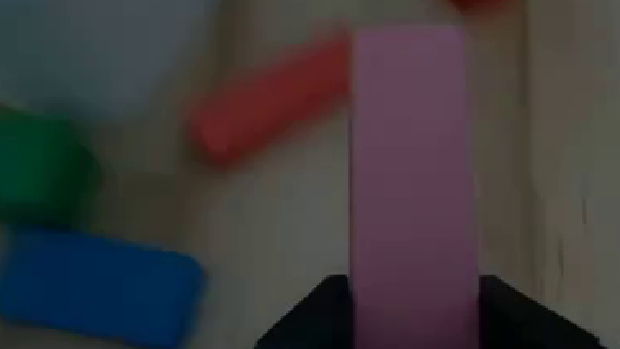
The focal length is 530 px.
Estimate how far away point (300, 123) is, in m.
0.209
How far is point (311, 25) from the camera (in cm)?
23.3
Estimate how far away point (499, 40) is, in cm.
23.9
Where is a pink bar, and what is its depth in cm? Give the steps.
Location: (408, 189)
Opposite edges: (351, 212), (472, 210)
Size in the image = sqrt((472 - 351)^2 + (212 - 210)^2) = 121 px
Actual size ≈ 2.3 cm
Depth = focal length * actual size / size in the image = 530 * 2.3 / 121 = 10.1 cm
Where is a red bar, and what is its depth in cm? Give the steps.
Location: (269, 100)
Opposite edges: (260, 69), (293, 131)
Size in the image = sqrt((293 - 260)^2 + (131 - 69)^2) = 70 px
Actual size ≈ 2.7 cm
Depth = focal length * actual size / size in the image = 530 * 2.7 / 70 = 20.4 cm
